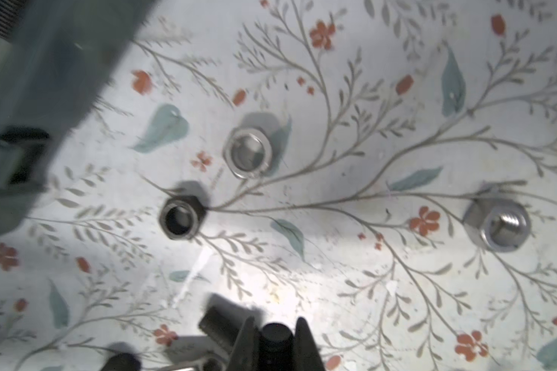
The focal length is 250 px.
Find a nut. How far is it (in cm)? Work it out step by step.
Position in the image: (496, 221)
Edge pixels: (496, 198), (496, 251)
Apparent size = 251 − 198 = 53 px
True size ≈ 2.5 cm
Distance = focal length × true size / apparent size = 250 × 2.5 / 53 = 11.8 cm
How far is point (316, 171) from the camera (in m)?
0.137
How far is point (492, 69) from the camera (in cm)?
12.6
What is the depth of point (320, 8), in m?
0.126
